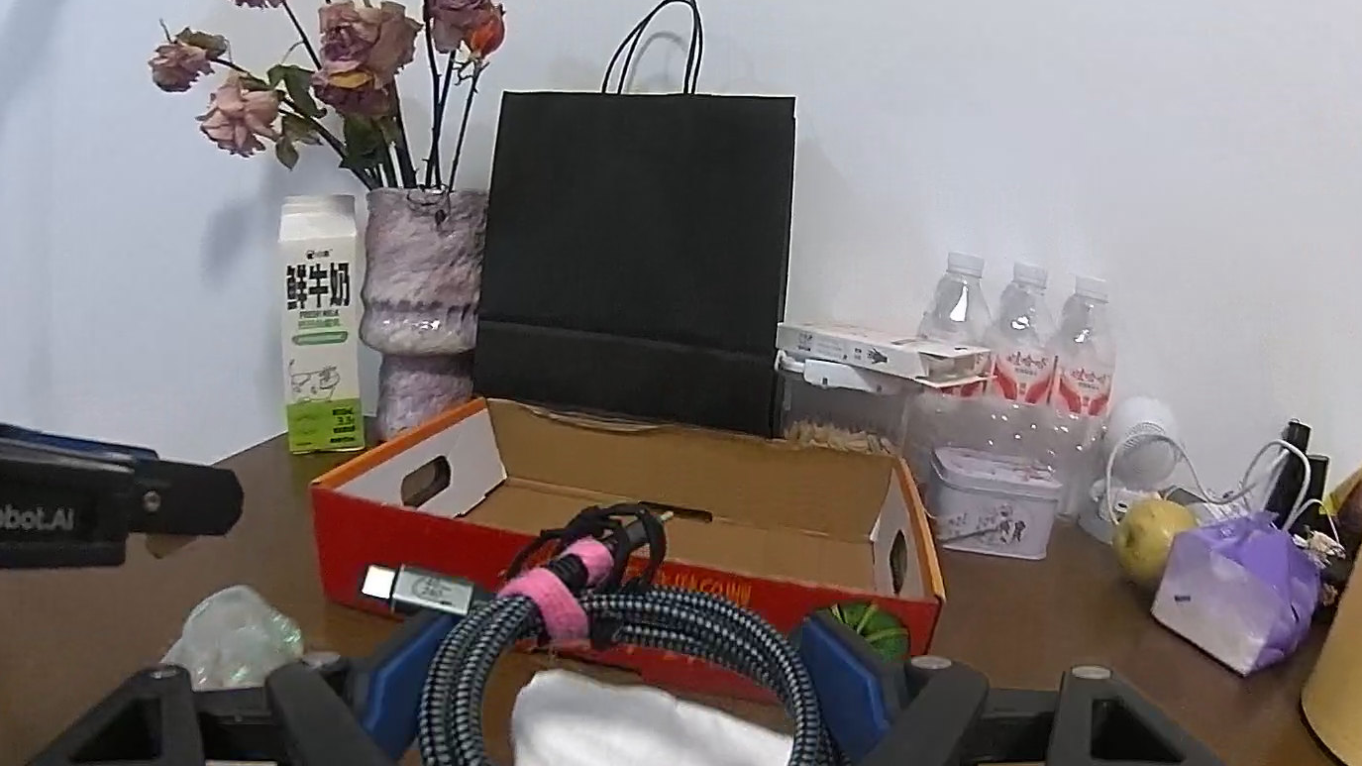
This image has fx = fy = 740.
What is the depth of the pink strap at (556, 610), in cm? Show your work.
Physical span ≈ 1.9 cm
Edge pixels: (517, 576), (587, 637)
Span in the image = √((587 - 517)² + (637 - 576)²) = 93 px
Distance from the camera = focal length · physical span / span in the image = 740 · 1.9 / 93 = 15.1 cm
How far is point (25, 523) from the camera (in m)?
0.091
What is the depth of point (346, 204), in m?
0.619
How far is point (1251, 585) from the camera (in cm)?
34.9
